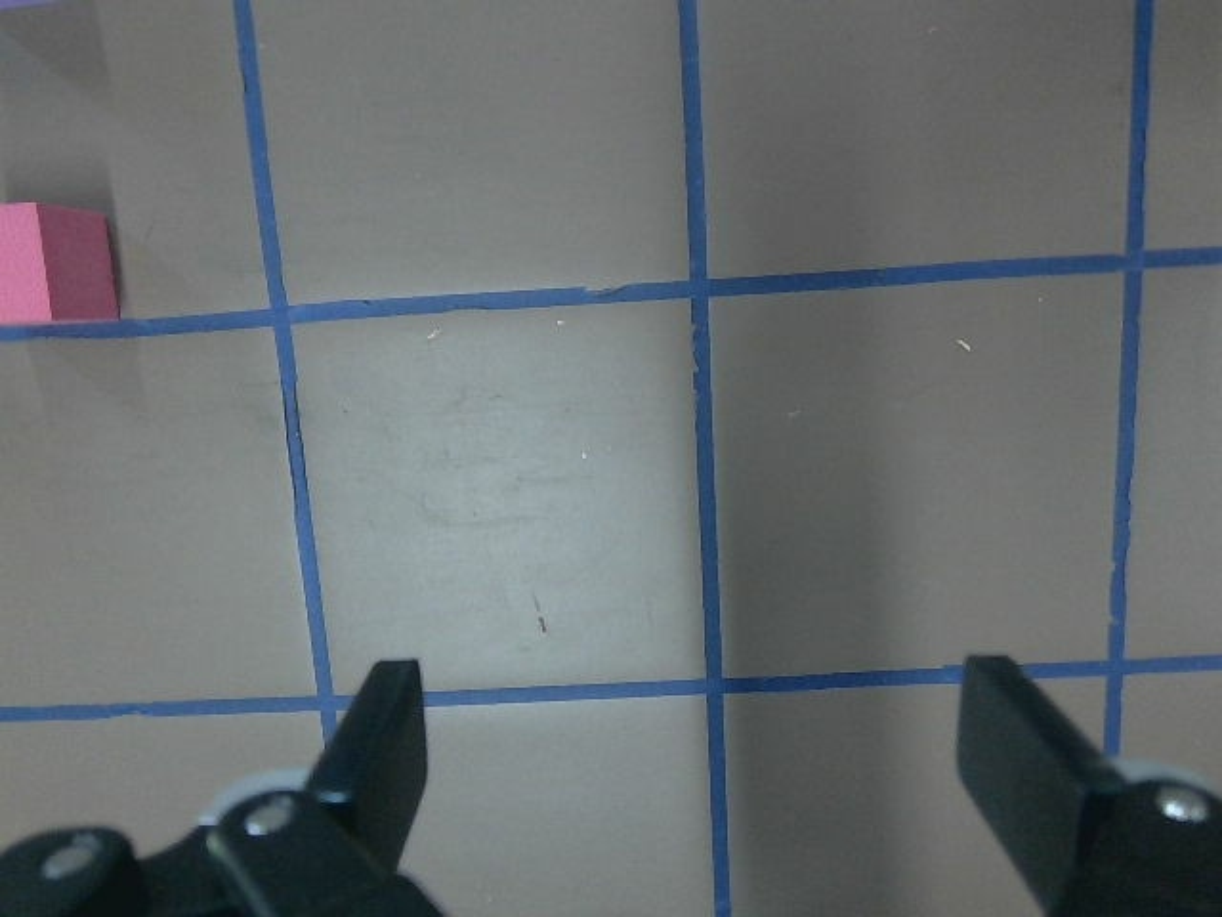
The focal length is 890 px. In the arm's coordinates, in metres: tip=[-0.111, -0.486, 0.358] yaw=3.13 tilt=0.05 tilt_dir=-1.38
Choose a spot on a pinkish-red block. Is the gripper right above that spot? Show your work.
Pinkish-red block: pixel (58, 276)
Where the gripper would land: (667, 422)
Offset right in the image ≈ -0.315 m
Offset up in the image ≈ 0.088 m
Image right, in the arm's axes = (cos(yaw), sin(yaw)) = (cos(3.13), sin(3.13)) = (-1.000, 0.012)
Image up, in the arm's axes = (-sin(yaw), cos(yaw)) = (-0.012, -1.000)
Move = offset right × image right + offset up × image up = -0.315 × (-1.000, 0.012) + 0.088 × (-0.012, -1.000) = (0.314, -0.092) m
Goal = tip + move = (-0.111, -0.486) + (0.314, -0.092) = (0.203, -0.578) m
Distance to move = √(0.314² + (-0.092)²) = 0.327 m
Lined up (within 0.02 m)? 0.327 ≥ 0.02, so no
